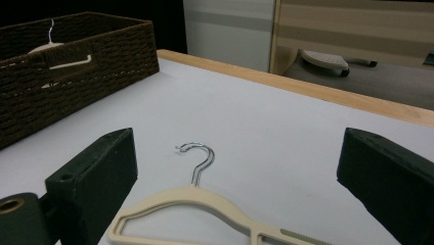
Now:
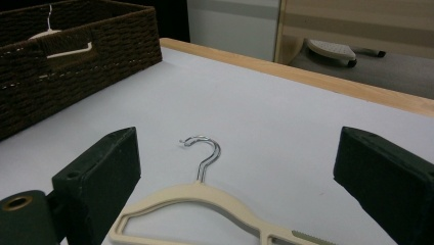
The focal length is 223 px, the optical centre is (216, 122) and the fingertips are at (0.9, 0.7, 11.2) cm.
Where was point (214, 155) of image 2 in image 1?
[208, 160]
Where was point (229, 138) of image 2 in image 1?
[223, 144]
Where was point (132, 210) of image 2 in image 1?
[129, 212]
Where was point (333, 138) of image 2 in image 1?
[321, 144]
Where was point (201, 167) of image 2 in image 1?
[196, 171]
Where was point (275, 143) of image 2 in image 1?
[267, 149]
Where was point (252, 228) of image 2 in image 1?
[243, 227]
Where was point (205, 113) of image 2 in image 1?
[200, 121]
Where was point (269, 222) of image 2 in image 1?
[260, 221]
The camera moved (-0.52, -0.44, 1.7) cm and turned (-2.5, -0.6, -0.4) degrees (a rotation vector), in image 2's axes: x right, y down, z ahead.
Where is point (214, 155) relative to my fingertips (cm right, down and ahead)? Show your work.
Same point in image 1: (208, 160)
Lens distortion: small
Without the rotation = (208, 160) rotated by (2.5, 0.6, 0.4) degrees = (210, 150)
Shift in y = 150 - 155 = -5 px, too small to triangulate
Depth: about 29.8 cm
Right of the camera = (x - centre x) * depth / focal length = (214 - 216) * 29.8 / 223 = -0.3 cm
Down from the camera = (y - centre y) * depth / focal length = (155 - 122) * 29.8 / 223 = 4.4 cm
From the fingertips = (right, down, depth) - fingertips = (-0.3, 4.4, 29.8) - (0.9, 0.7, 11.2) = (-1.2, 3.7, 18.6) cm
Would closing now pinch that exact spot? no
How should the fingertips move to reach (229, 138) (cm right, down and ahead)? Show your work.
Same point in image 1: (223, 144)
Lens distortion: small
Without the rotation = (223, 144) rotated by (2.5, 0.6, 0.4) degrees = (225, 134)
Shift in x = 225 - 229 = -4 px, too small to triangulate
Depth: about 32.2 cm
Right of the camera = (x - centre x) * depth / focal length = (229 - 216) * 32.2 / 223 = 1.9 cm
Down from the camera = (y - centre y) * depth / focal length = (138 - 122) * 32.2 / 223 = 2.3 cm
From the fingertips = (right, down, depth) - fingertips = (1.9, 2.3, 32.2) - (0.9, 0.7, 11.2) = (1.0, 1.6, 21.0) cm
Would closing now pinch that exact spot? no
